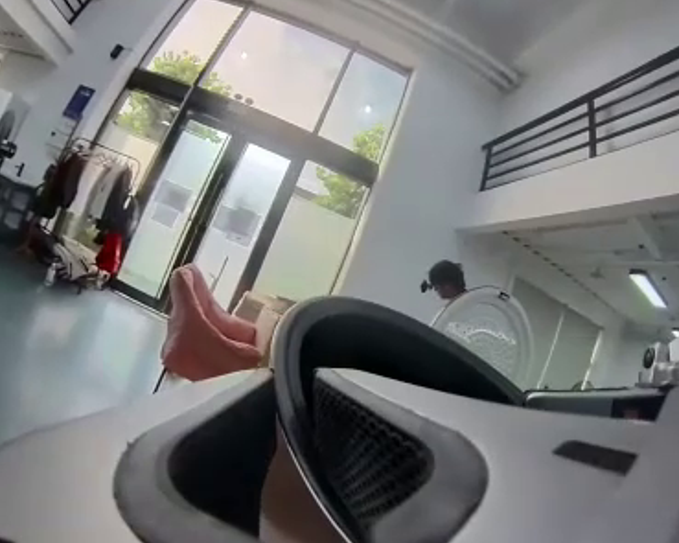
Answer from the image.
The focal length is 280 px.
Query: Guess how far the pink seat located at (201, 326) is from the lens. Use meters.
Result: 1.393 m.
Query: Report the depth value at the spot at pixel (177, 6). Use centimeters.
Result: 232.6 cm.
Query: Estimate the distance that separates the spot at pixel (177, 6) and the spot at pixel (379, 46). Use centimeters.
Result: 290.5 cm.
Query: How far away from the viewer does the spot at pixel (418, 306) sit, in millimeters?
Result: 3257 mm.
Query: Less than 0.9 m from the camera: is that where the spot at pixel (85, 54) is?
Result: No.
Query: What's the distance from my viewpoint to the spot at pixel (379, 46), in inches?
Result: 123.7 in.
